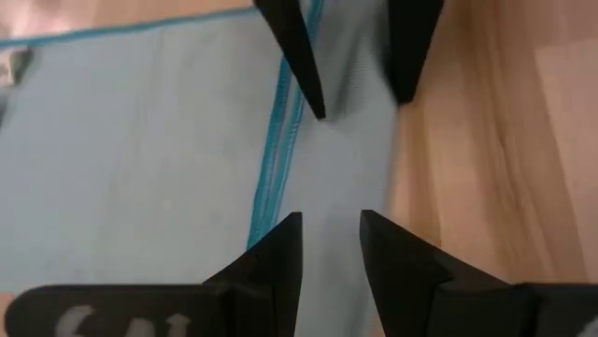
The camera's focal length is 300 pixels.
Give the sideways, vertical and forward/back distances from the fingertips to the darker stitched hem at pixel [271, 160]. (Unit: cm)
left: 2.5, then up: 1.0, then forward: 4.4
